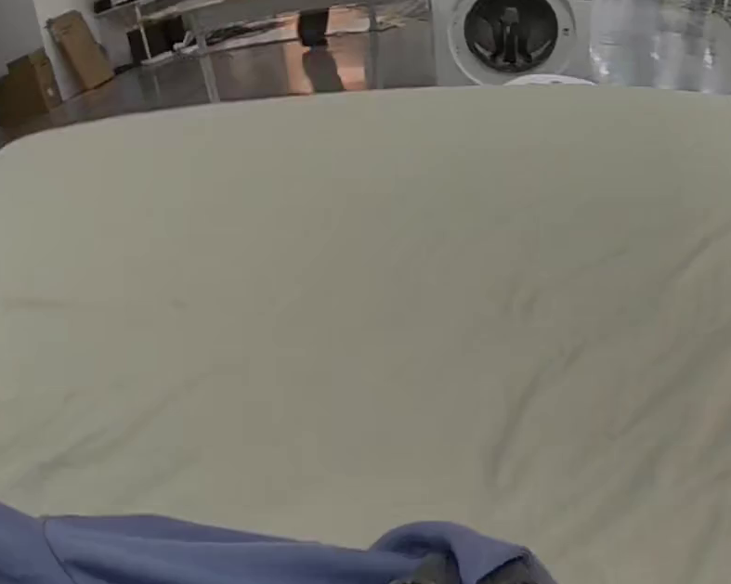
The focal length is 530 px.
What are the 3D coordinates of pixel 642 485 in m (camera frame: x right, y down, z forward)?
(0.149, 0.107, 0.247)

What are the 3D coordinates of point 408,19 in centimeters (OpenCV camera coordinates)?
(33.1, -282.0, 503.8)

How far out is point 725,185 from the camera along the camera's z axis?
480 mm

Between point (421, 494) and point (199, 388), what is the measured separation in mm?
185

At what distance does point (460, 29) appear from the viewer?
1800mm

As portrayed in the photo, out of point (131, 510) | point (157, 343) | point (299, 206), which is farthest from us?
point (299, 206)

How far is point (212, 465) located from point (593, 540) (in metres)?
0.231

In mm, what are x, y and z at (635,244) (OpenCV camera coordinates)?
(233, -45, 417)

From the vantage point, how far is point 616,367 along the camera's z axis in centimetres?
31.7

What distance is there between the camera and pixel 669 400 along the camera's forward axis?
0.286 meters

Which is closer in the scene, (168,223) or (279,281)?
(279,281)

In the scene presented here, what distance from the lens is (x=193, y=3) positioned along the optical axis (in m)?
1.868

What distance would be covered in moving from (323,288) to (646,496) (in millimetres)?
294

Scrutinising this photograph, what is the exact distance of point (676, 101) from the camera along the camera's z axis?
0.714 meters

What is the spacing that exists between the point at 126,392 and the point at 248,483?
0.475 feet

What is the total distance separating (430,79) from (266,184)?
2676mm

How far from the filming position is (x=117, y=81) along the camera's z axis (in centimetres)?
504.7

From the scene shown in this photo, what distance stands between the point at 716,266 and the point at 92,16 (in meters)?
6.448

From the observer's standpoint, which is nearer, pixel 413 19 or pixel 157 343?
pixel 157 343

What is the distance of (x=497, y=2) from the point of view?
1768mm

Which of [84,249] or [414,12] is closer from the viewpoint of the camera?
[84,249]

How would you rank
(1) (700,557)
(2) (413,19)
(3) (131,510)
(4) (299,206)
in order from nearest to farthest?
(1) (700,557) → (3) (131,510) → (4) (299,206) → (2) (413,19)

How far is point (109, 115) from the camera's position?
3.755m
